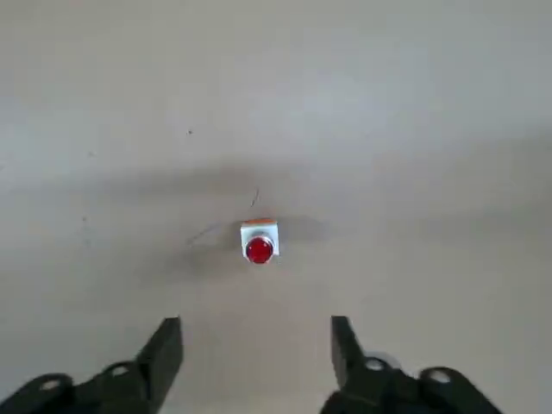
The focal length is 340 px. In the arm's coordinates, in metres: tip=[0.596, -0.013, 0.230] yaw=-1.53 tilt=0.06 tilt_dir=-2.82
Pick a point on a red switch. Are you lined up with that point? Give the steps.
Red switch: pixel (260, 249)
Going straight down, the gripper lands at: (265, 238)
Error right in the picture ≈ -0.004 m
Error up in the picture ≈ -0.008 m
Picture right, in the arm's axes = (cos(yaw), sin(yaw)) = (cos(-1.53), sin(-1.53)) = (0.041, -0.999)
Picture up, in the arm's axes = (-sin(yaw), cos(yaw)) = (0.999, 0.041)
Move = error right × picture right + error up × picture up = -0.004 × (0.041, -0.999) + (-0.008) × (0.999, 0.041) = (-0.008, 0.004) m
Goal = tip + move = (0.596, -0.013) + (-0.008, 0.004) = (0.588, -0.009) m
Length of the move = √((-0.008)² + 0.004²) = 0.009 m
Lined up (within 0.02 m)? 0.009 < 0.02, so yes
